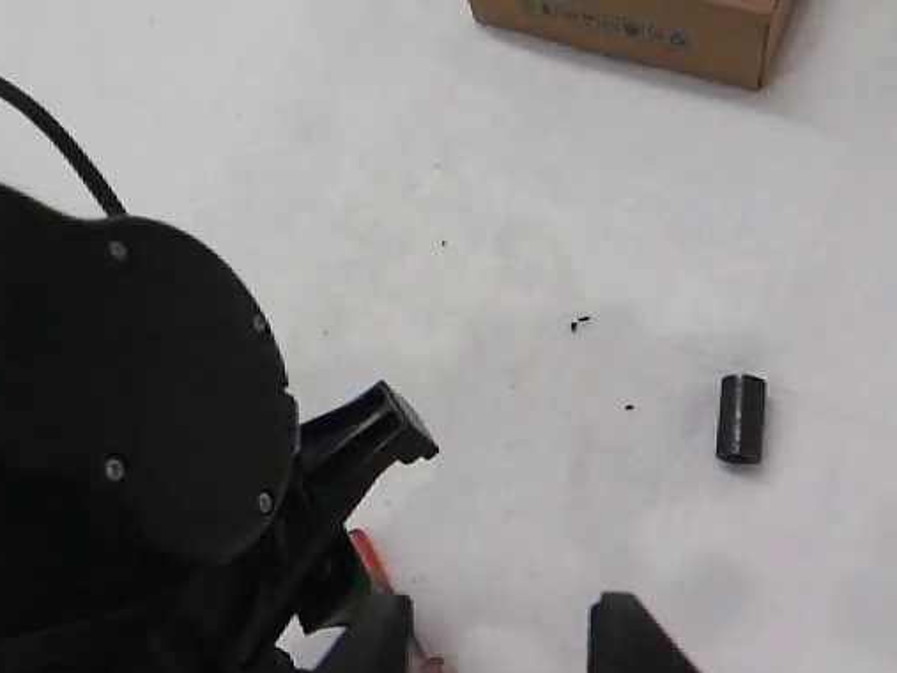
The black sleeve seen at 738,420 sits 13.2 inches from the camera.
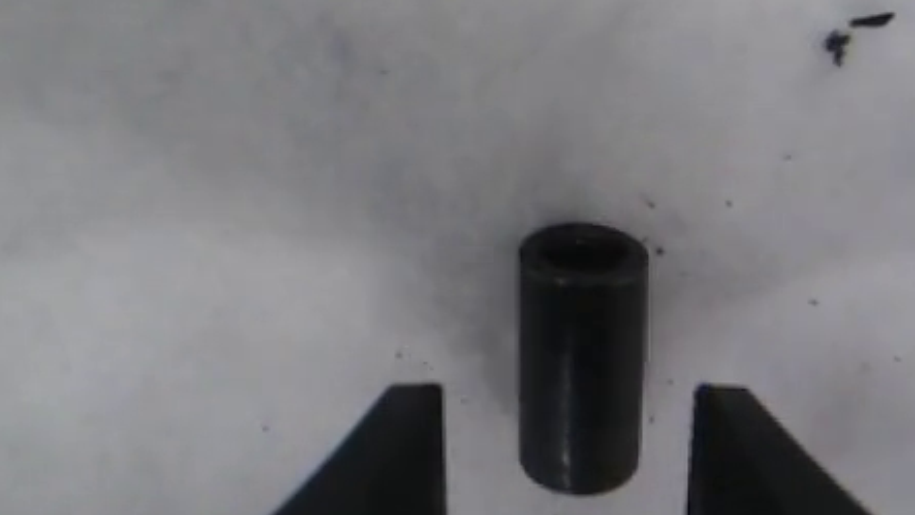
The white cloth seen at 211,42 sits 4.8 inches from the camera.
